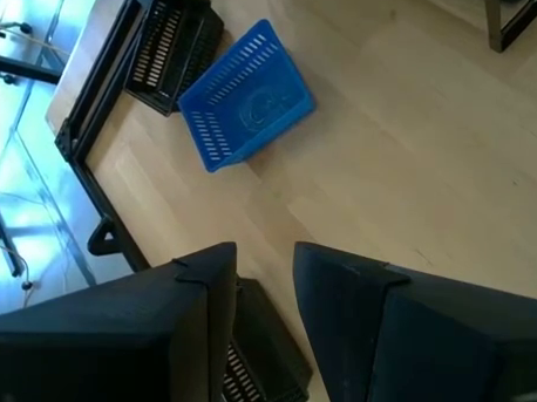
What's the distance between the gripper's fingertips and the bright blue basket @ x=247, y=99? Use millimeters. Just the number.
420
